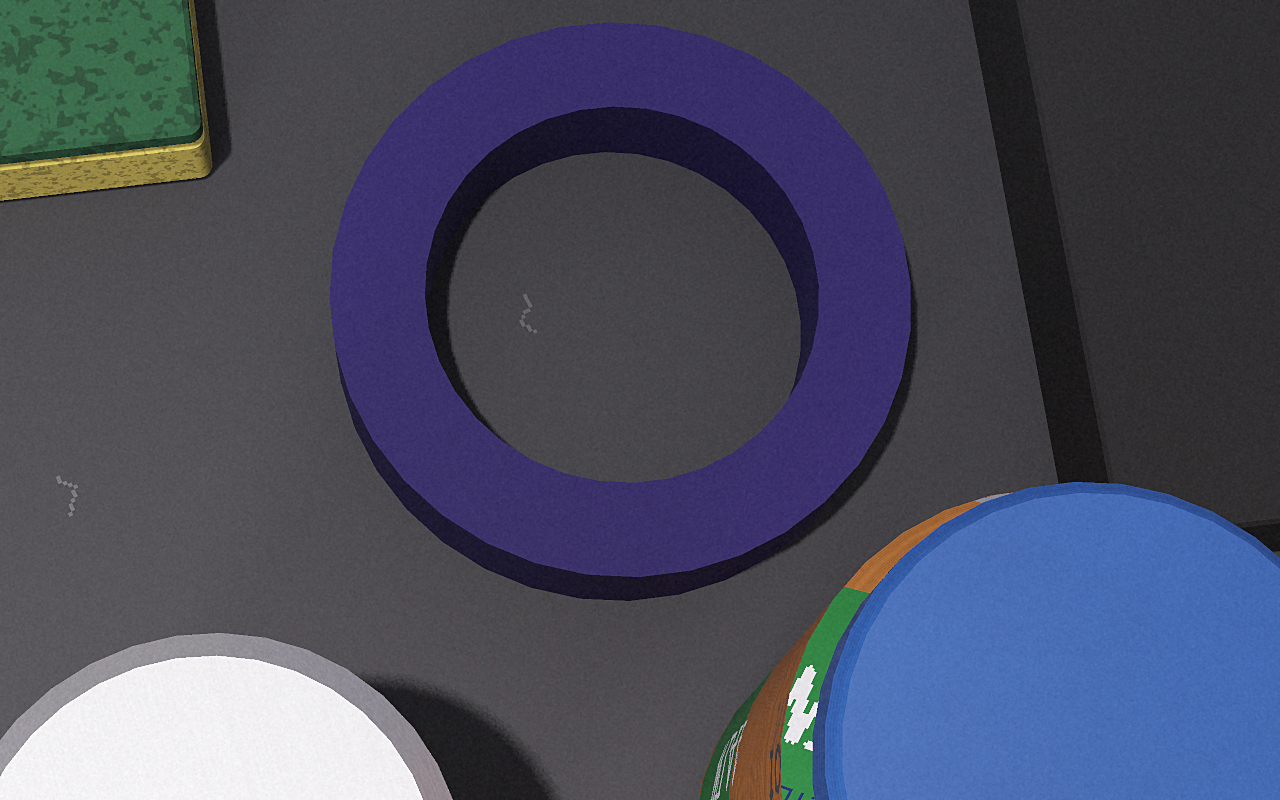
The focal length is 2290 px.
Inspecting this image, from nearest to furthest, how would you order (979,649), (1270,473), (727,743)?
(979,649)
(727,743)
(1270,473)

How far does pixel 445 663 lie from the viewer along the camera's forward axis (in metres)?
0.44

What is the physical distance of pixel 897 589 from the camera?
0.30 m

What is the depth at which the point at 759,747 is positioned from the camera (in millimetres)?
345

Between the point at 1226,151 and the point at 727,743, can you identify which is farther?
the point at 1226,151

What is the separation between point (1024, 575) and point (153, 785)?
125 millimetres

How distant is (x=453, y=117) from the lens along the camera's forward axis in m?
0.45

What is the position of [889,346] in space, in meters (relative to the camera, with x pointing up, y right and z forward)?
(0.010, 0.048, 0.442)

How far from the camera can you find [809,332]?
453 mm

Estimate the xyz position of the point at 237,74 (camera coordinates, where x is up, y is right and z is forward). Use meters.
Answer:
(0.067, -0.083, 0.472)

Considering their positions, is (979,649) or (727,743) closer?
(979,649)

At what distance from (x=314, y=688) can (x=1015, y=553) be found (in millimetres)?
102

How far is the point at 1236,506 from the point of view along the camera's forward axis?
0.43 meters

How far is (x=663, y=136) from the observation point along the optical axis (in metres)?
0.46

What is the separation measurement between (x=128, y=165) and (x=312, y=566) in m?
0.09

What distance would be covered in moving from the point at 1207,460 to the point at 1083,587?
0.435ft

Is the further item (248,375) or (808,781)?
(248,375)

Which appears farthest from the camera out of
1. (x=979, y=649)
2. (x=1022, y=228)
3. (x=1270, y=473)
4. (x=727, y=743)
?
(x=1022, y=228)

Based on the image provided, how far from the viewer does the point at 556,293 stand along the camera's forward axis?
18.29 inches

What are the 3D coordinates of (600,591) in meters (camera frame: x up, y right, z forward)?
(-0.037, -0.008, 0.440)

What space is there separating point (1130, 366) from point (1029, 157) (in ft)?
0.16

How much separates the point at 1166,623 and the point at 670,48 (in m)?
0.19

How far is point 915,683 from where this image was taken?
302mm
